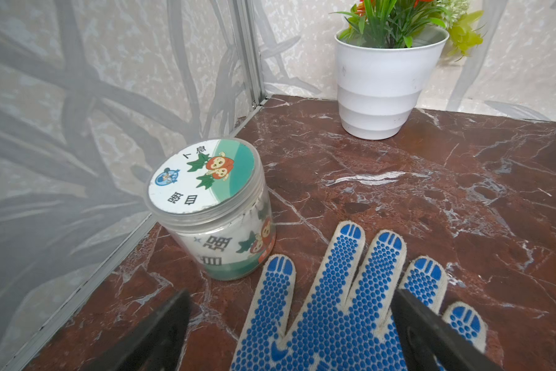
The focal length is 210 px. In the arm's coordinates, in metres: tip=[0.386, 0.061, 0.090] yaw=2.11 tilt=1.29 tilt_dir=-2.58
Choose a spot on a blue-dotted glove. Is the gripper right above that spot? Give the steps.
Blue-dotted glove: at (342, 334)
Going straight down, the gripper lands at: (298, 347)
Error right in the picture ≈ 0.033 m
Error up in the picture ≈ 0.006 m
Picture right, in the arm's axes = (cos(yaw), sin(yaw)) = (cos(2.11), sin(2.11)) = (-0.513, 0.858)
Picture up, in the arm's axes = (-sin(yaw), cos(yaw)) = (-0.858, -0.513)
Move = error right × picture right + error up × picture up = 0.033 × (-0.513, 0.858) + 0.006 × (-0.858, -0.513) = (-0.022, 0.025) m
New position = tip + move = (0.386, 0.061) + (-0.022, 0.025) = (0.364, 0.086) m
Distance to move = √((-0.022)² + 0.025²) = 0.033 m
Lined up (within 0.02 m)? 0.033 ≥ 0.02, so no
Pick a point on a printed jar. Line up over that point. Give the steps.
Printed jar: at (206, 198)
Going straight down, the gripper lands at: (298, 347)
Error right in the picture ≈ -0.051 m
Error up in the picture ≈ 0.057 m
Picture right, in the arm's axes = (cos(yaw), sin(yaw)) = (cos(2.11), sin(2.11)) = (-0.513, 0.858)
Picture up, in the arm's axes = (-sin(yaw), cos(yaw)) = (-0.858, -0.513)
Move = error right × picture right + error up × picture up = -0.051 × (-0.513, 0.858) + 0.057 × (-0.858, -0.513) = (-0.023, -0.073) m
New position = tip + move = (0.386, 0.061) + (-0.023, -0.073) = (0.363, -0.012) m
Distance to move = √((-0.023)² + (-0.073)²) = 0.077 m
Lined up before moving (within 0.02 m)? 0.077 ≥ 0.02, so no
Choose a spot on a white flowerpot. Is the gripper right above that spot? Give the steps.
White flowerpot: at (383, 78)
Going straight down, the gripper lands at: (298, 347)
Error right in the picture ≈ 0.110 m
Error up in the picture ≈ 0.211 m
Picture right, in the arm's axes = (cos(yaw), sin(yaw)) = (cos(2.11), sin(2.11)) = (-0.513, 0.858)
Picture up, in the arm's axes = (-sin(yaw), cos(yaw)) = (-0.858, -0.513)
Move = error right × picture right + error up × picture up = 0.110 × (-0.513, 0.858) + 0.211 × (-0.858, -0.513) = (-0.237, -0.014) m
New position = tip + move = (0.386, 0.061) + (-0.237, -0.014) = (0.149, 0.047) m
Distance to move = √((-0.237)² + (-0.014)²) = 0.237 m
Lined up (within 0.02 m)? 0.237 ≥ 0.02, so no
